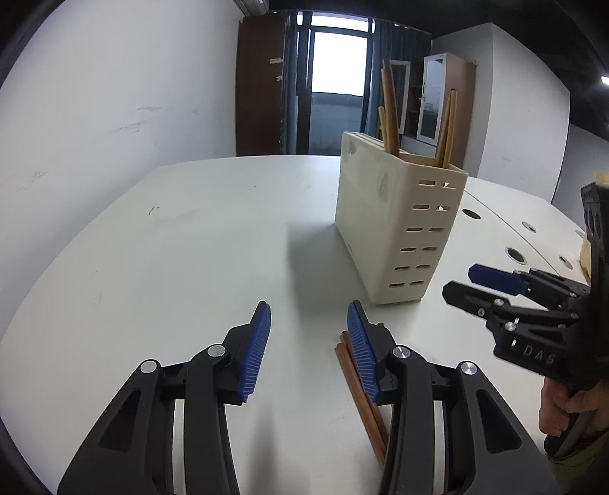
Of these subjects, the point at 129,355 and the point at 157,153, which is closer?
the point at 129,355

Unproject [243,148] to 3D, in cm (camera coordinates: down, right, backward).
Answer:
(-102.6, -64.1, -207.7)

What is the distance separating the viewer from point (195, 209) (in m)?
0.458

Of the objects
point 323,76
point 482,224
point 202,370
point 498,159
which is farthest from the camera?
point 323,76

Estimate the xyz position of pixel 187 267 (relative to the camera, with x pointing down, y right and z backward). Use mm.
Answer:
(21, -171, -301)

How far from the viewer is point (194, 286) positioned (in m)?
0.273

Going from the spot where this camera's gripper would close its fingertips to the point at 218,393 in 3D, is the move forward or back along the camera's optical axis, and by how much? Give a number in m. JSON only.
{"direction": "back", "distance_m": 0.068}

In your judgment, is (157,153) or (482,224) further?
(157,153)

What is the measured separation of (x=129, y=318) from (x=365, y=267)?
298mm

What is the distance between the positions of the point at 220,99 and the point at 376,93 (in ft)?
6.935

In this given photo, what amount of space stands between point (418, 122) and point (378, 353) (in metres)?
2.885

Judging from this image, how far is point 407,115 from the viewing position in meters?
2.376

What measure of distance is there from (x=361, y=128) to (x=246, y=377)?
3.487m

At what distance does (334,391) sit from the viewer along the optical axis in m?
0.178

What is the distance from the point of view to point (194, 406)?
0.162ft

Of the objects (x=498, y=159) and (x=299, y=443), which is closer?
(x=299, y=443)

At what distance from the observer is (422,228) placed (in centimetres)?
20.0

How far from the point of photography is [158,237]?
365 mm

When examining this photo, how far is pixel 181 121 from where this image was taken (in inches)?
37.83

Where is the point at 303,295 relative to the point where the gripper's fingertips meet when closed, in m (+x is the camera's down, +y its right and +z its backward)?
(0.015, -0.005, -0.144)

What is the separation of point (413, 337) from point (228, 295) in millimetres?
218

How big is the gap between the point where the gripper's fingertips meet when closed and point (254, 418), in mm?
111

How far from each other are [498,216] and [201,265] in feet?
2.573

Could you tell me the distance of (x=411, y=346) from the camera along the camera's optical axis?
216mm

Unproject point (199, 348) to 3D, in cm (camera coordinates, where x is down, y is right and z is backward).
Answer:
(9.5, -10.8, -20.2)

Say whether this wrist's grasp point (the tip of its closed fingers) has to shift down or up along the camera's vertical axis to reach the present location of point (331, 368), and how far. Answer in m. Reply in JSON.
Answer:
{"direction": "down", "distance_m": 0.071}

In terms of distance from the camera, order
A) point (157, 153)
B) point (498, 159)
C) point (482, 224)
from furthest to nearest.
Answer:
point (498, 159) > point (157, 153) > point (482, 224)
